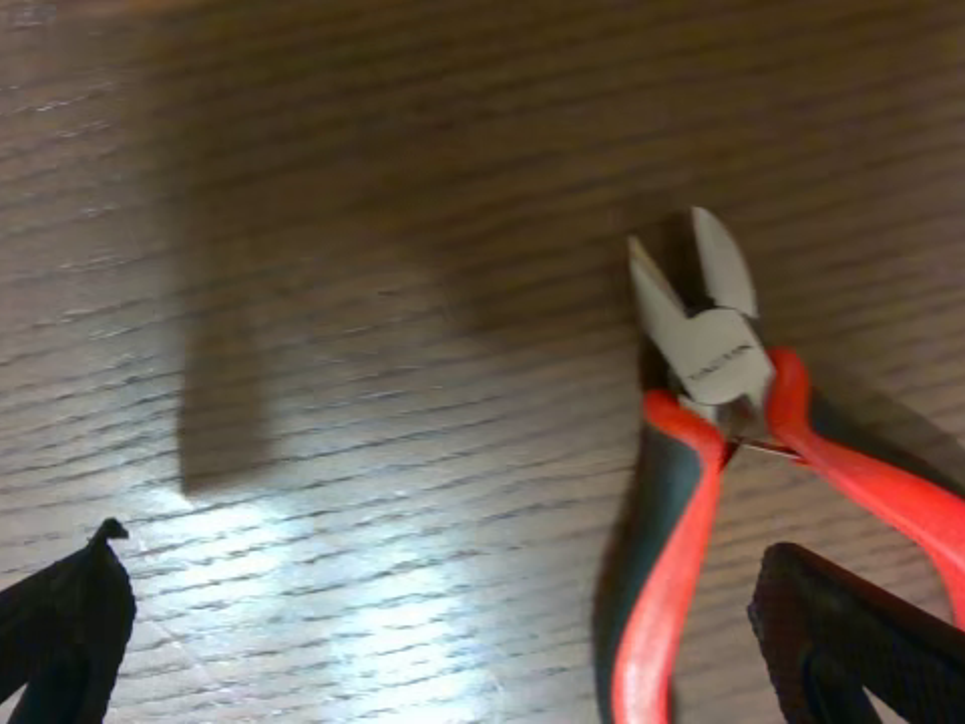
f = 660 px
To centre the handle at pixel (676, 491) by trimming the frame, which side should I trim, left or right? Left.
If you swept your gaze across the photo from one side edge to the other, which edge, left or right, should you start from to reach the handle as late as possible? Left.
